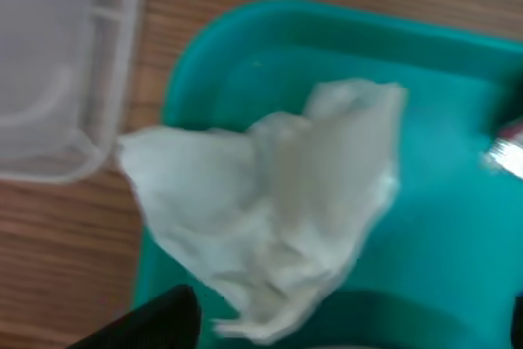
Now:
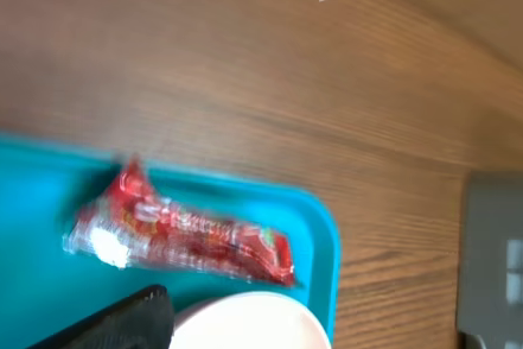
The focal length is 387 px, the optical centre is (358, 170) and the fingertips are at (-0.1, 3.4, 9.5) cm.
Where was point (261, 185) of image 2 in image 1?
out of view
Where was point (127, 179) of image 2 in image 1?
out of view
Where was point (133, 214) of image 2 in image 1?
out of view
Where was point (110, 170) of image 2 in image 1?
out of view
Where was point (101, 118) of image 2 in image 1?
[505, 7]
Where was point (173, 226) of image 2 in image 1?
out of view
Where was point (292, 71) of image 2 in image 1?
out of view
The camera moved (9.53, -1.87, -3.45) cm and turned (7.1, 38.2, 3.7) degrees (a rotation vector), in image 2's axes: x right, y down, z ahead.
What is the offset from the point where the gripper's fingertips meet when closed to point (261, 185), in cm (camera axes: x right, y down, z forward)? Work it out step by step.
Match in image 1: out of view, so can't triangulate
Depth ~ 25.8 cm
Right of the camera = (x - centre x) * depth / focal length = (261 - 358) * 25.8 / 387 = -6.5 cm
Down from the camera = (y - centre y) * depth / focal length = (185 - 170) * 25.8 / 387 = 1.0 cm
From the fingertips = (right, down, depth) - fingertips = (-6.5, 1.0, 25.8) - (-0.1, 3.4, 9.5) = (-6.4, -2.4, 16.3) cm
Between the fingers? no
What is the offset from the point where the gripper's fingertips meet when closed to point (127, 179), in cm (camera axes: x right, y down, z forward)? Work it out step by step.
Match in image 1: out of view, so can't triangulate
Depth ~ 17.3 cm
Right of the camera ~ -10.5 cm
Down from the camera ~ 0.4 cm
From the fingertips = (right, down, depth) - fingertips = (-10.5, 0.4, 17.3) - (-0.1, 3.4, 9.5) = (-10.4, -3.0, 7.8) cm
Between the fingers? no
